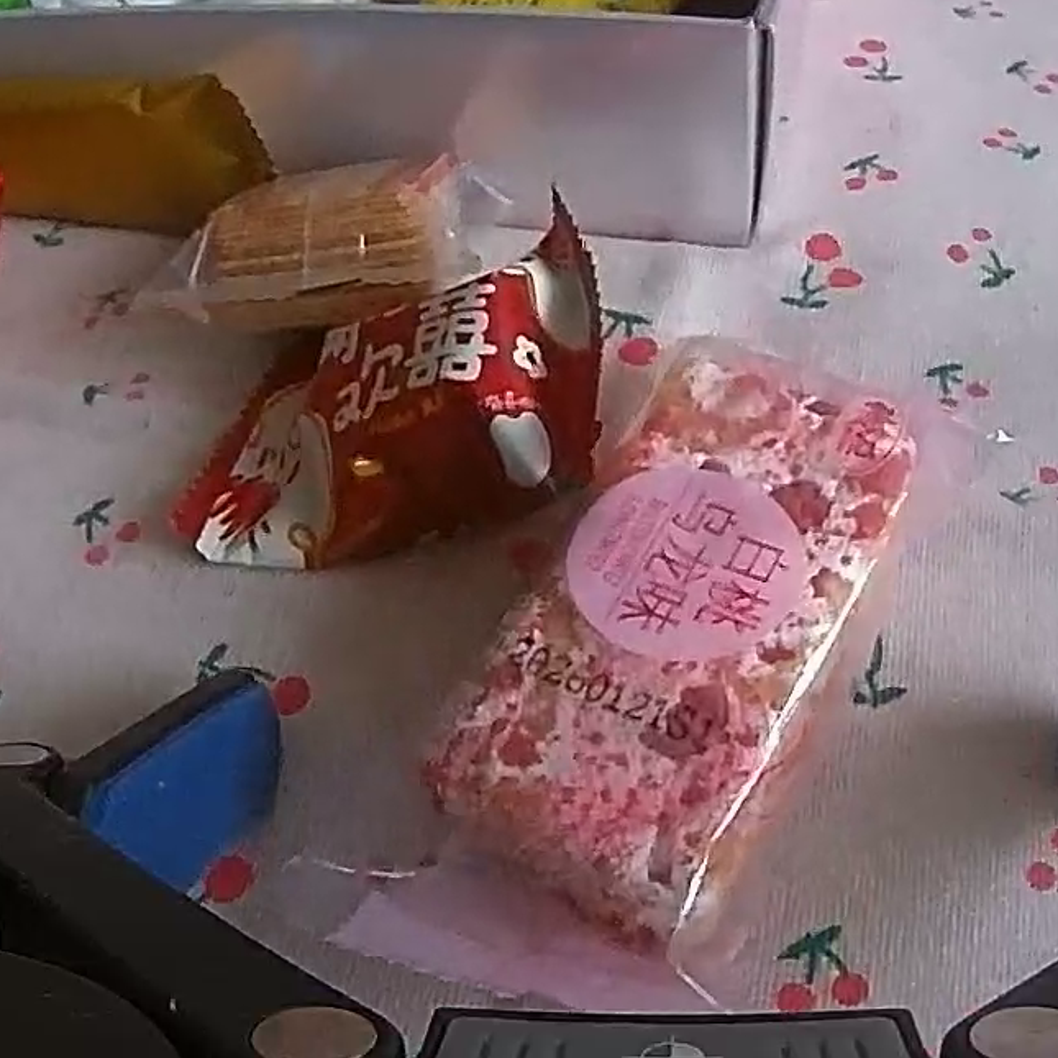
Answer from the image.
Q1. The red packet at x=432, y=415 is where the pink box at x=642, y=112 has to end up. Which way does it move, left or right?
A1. left

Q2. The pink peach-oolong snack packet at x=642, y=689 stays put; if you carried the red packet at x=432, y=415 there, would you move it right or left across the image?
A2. right

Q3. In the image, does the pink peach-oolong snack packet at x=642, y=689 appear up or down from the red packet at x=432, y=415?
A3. down

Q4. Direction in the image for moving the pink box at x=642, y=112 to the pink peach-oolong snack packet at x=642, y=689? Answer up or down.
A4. down

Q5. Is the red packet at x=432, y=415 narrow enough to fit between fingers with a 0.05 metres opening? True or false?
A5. true

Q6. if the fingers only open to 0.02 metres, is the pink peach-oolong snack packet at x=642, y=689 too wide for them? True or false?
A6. true

